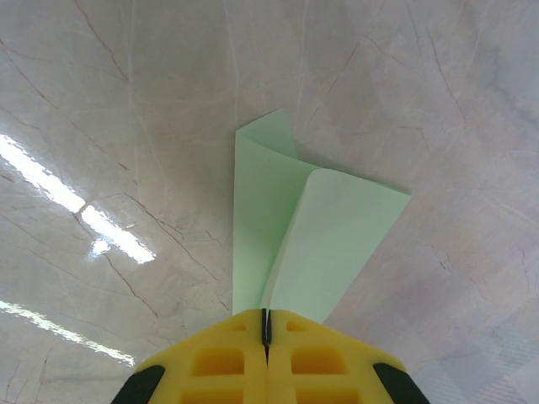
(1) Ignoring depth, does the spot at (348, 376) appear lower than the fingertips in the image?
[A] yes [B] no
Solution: [A] yes
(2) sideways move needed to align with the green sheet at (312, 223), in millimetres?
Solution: 17mm to the right
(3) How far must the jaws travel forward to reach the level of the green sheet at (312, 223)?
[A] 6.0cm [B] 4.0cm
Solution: [B] 4.0cm
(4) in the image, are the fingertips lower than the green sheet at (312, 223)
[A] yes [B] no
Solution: [A] yes
